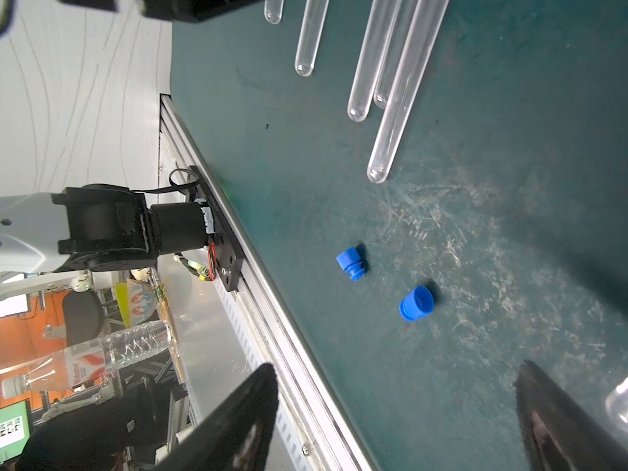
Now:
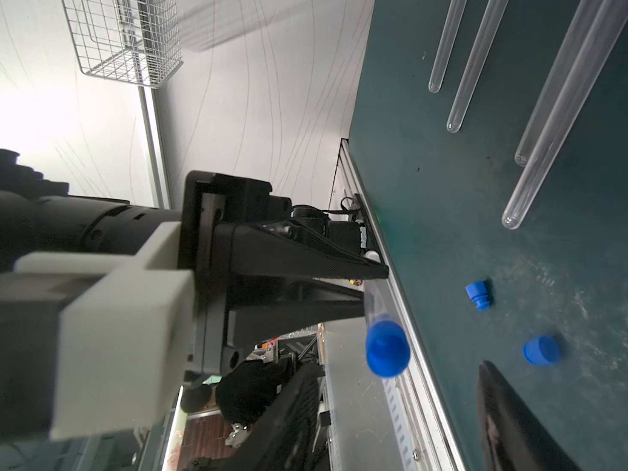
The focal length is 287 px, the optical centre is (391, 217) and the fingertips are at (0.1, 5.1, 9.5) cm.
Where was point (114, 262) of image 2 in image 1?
out of view
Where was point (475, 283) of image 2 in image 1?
[347, 251]
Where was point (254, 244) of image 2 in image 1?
out of view
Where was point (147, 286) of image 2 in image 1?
out of view
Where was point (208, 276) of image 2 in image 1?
out of view
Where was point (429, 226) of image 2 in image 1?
[289, 194]
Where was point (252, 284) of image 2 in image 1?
out of view
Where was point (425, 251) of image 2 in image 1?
[289, 225]
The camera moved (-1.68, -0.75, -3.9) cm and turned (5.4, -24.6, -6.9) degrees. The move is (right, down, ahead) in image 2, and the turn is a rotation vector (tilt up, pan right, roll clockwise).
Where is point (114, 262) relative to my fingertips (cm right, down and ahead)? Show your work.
Match in image 1: out of view, so can't triangulate
Estimated depth ≈ 9.2 cm
Right of the camera = (x − centre x) × depth ÷ focal length = (114 − 391) × 9.2 ÷ 287 = -8.9 cm
Down from the camera = (y − centre y) × depth ÷ focal length = (262 − 217) × 9.2 ÷ 287 = 1.4 cm
Offset = (right, down, depth) − fingertips = (-8.9, 1.4, 9.2) − (0.1, 5.1, 9.5) = (-9.0, -3.7, -0.3) cm
Is that point where the fingertips would close? no
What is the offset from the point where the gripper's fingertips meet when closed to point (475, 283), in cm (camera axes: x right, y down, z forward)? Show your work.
Match in image 1: (347, 251)
Lens distortion: small
With the camera's turn undone = (347, 251) rotated by (-5.4, 24.6, 6.9) degrees = (467, 282)
Shift in x = 467 − 475 = -8 px, too small to triangulate
Estimated depth ≈ 23.6 cm
Right of the camera ≈ 6.9 cm
Down from the camera ≈ 5.1 cm
Offset = (right, down, depth) − fingertips = (6.9, 5.1, 23.6) − (0.1, 5.1, 9.5) = (6.8, 0.0, 14.1) cm
Is that point where the fingertips would close? no
